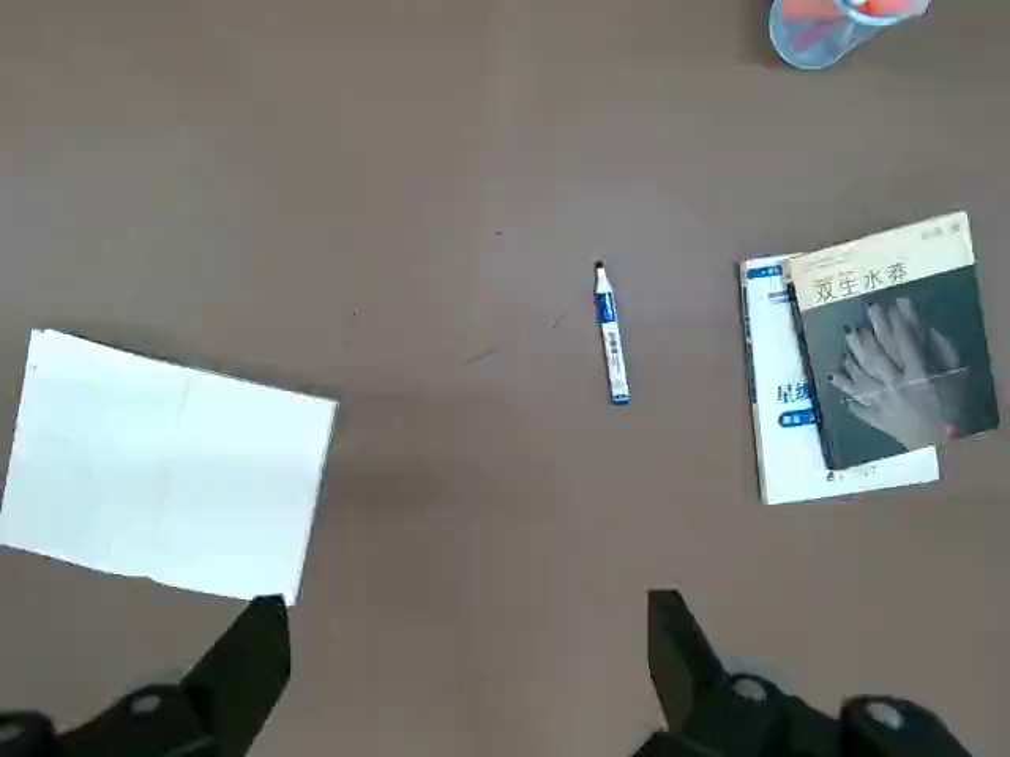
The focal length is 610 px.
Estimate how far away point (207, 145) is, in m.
0.56
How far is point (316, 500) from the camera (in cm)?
59.2
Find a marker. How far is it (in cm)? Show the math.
Location: (605, 292)
Edge pixels: (598, 262), (621, 402)
Size in the image = √((621 - 598)² + (402 - 262)²) = 142 px
Physical size ≈ 13.5 cm
Distance = focal length · physical size / size in the image = 610 · 13.5 / 142 = 58.0 cm
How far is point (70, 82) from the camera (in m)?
0.55
